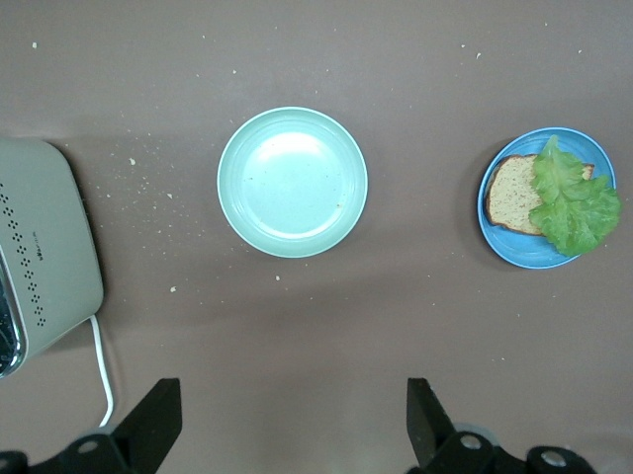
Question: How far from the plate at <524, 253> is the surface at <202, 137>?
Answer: Best guess: 48.4 cm.

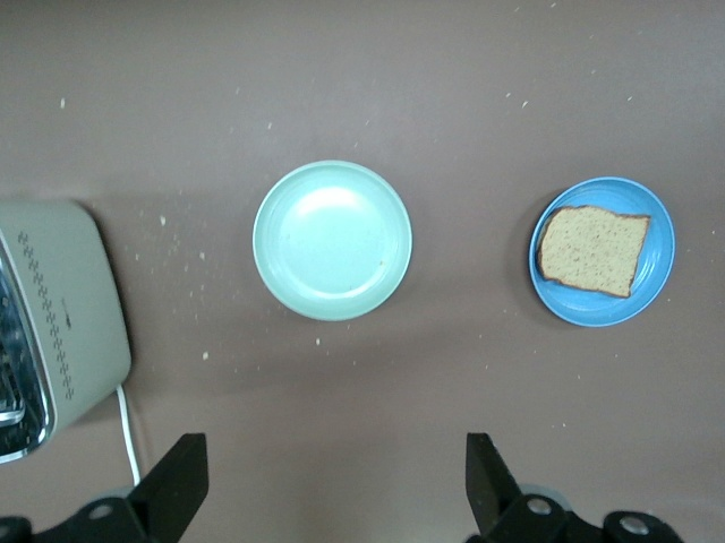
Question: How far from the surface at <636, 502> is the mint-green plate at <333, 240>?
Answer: Best guess: 60.4 cm.

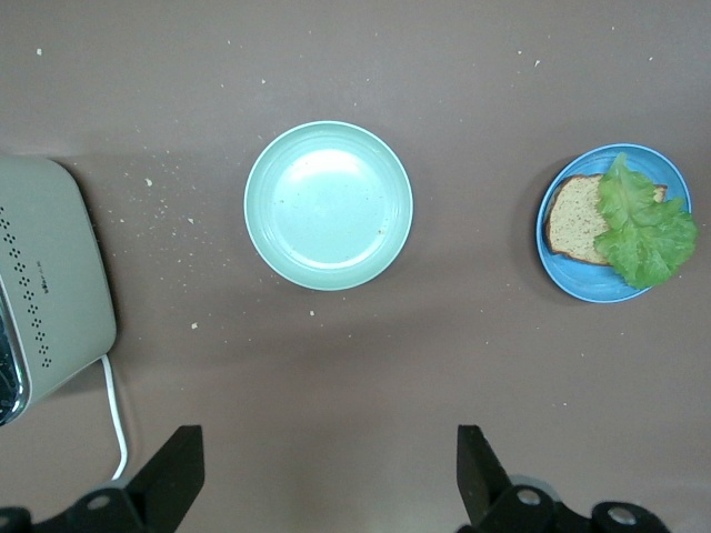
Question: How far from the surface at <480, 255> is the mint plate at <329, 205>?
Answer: Best guess: 20.3 cm.

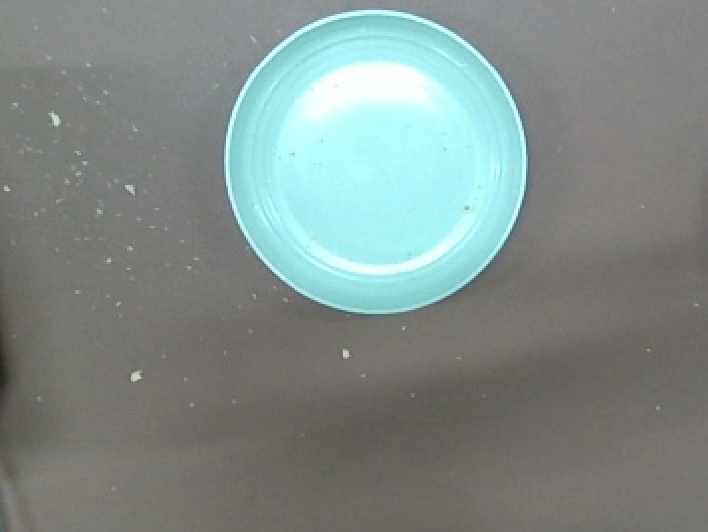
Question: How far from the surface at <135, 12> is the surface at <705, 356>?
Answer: Best guess: 46.5 cm.

